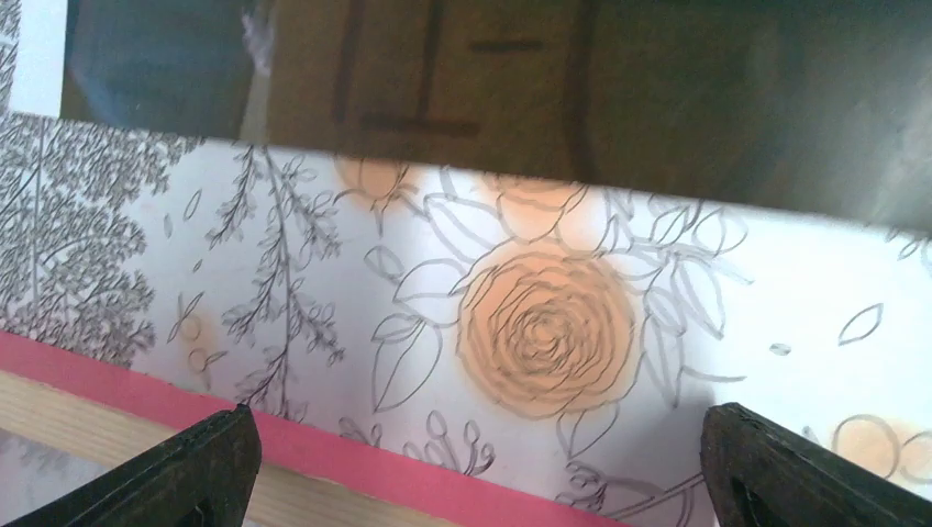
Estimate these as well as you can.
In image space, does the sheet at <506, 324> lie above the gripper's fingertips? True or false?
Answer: true
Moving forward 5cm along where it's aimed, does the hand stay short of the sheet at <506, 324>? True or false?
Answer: false
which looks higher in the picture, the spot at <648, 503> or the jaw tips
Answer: the jaw tips
